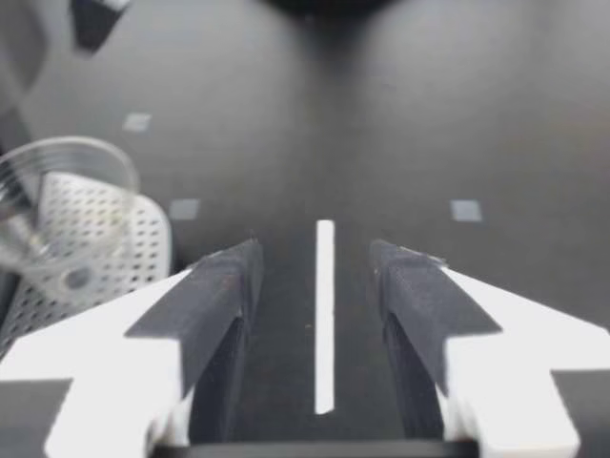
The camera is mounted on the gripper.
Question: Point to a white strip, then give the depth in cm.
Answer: (324, 315), 38.9 centimeters

